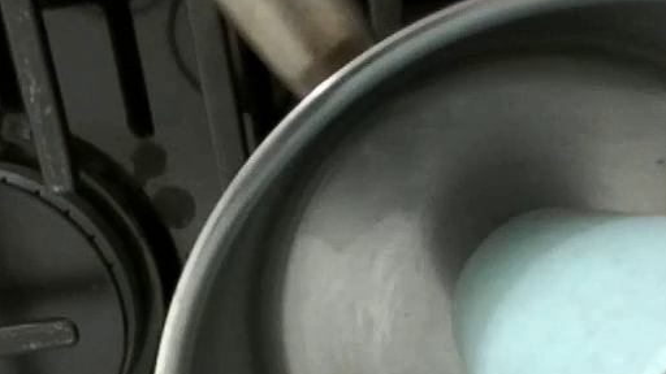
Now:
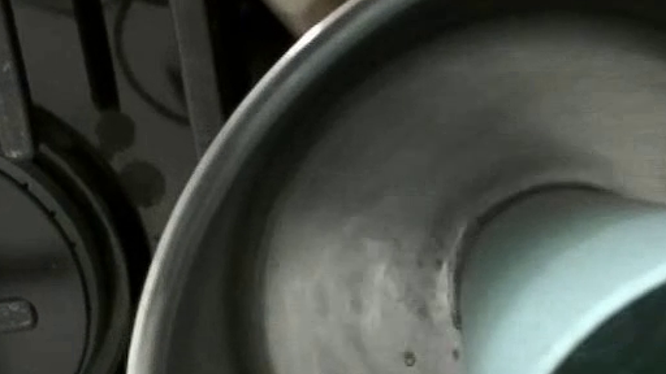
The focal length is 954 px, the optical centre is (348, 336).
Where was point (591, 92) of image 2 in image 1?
[583, 121]
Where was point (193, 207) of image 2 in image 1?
[214, 238]
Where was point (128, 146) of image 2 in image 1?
[160, 173]
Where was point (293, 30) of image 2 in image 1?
[295, 91]
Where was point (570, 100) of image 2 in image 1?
[563, 129]
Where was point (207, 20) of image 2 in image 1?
[228, 62]
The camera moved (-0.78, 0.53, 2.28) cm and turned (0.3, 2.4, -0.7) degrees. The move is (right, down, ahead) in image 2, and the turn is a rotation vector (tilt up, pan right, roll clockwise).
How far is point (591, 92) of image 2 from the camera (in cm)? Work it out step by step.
In image 1: (583, 121)
Lens distortion: small
Without the rotation = (583, 121) rotated by (-0.3, -2.4, 0.7) degrees = (543, 131)
Parallax in x = 543 - 591 = -48 px
Pixels from centre = 543 - 348 = 195 px
Depth = (focal length · move right - pixels from centre · move ahead) / parallax = (954 · (-0.78) - 195 · 2.28) / (-48) = (-744.12 - 444.6) / (-48) = -1188.72 / (-48) = 24.8 cm
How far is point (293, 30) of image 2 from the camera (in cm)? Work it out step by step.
In image 1: (295, 91)
Lens distortion: small
Without the rotation = (295, 91) rotated by (-0.3, -2.4, 0.7) degrees = (258, 95)
Parallax in y = 95 - 30 = 65 px
Pixels from centre = 95 - 336 = -241 px
Depth = (focal length · move down - pixels from centre · move ahead) / parallax = (954 · 0.53 - (-241) · 2.28) / 65 = (505.62 - (-549.48)) / 65 = 1055.1 / 65 = 16.2 cm
